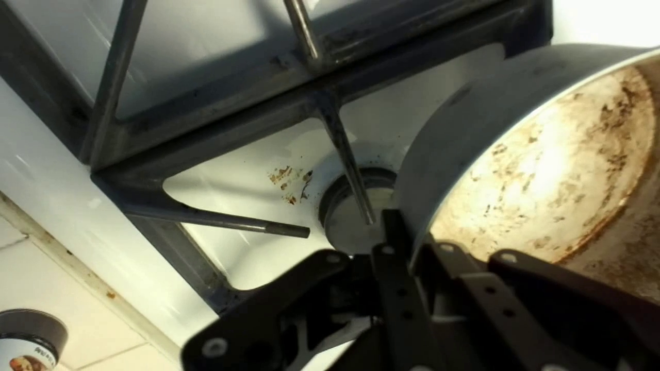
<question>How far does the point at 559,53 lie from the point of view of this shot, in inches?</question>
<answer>5.1 in.</answer>
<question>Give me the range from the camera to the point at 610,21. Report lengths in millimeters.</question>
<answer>218 mm.</answer>
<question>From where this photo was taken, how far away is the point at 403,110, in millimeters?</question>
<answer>It's 256 mm away.</answer>
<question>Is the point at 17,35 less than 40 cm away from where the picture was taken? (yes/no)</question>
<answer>yes</answer>
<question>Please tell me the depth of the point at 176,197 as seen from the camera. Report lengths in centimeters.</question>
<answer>Close to 25.2 cm.</answer>
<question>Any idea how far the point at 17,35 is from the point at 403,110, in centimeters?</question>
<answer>They're about 20.8 cm apart.</answer>
